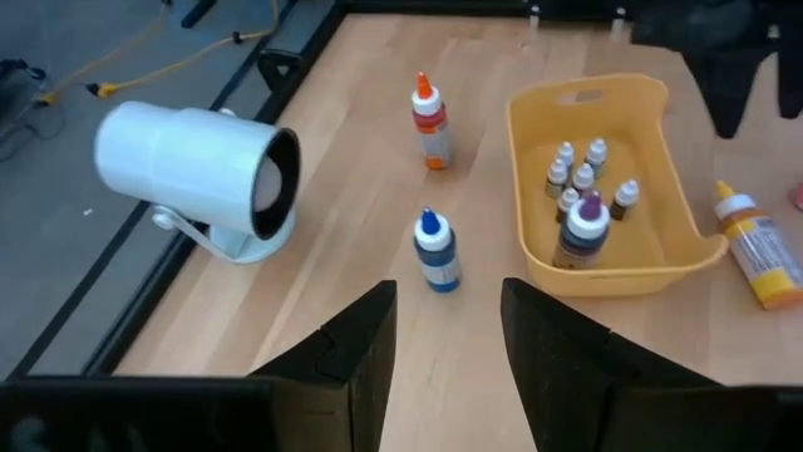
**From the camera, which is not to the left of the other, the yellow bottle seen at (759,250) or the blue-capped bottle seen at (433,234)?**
the yellow bottle

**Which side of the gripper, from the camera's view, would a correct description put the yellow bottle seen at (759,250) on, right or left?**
right

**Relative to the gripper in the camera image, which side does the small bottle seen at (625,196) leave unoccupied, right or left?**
left

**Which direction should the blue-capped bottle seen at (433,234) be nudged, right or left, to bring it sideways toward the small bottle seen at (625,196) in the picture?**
right

